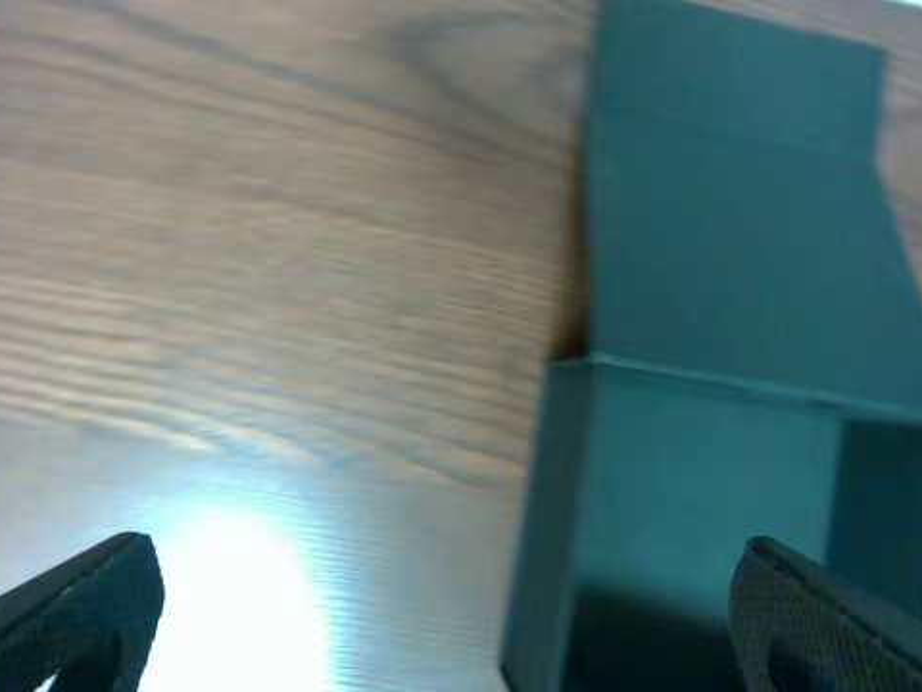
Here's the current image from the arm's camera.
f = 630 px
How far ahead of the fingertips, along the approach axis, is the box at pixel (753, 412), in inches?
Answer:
10.3
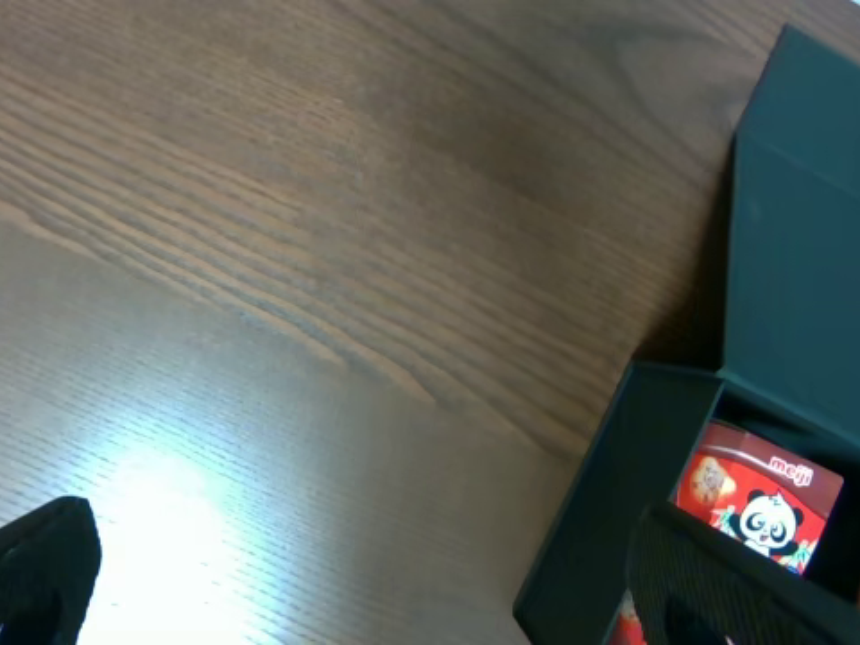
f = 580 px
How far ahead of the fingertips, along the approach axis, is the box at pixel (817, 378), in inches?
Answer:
7.7
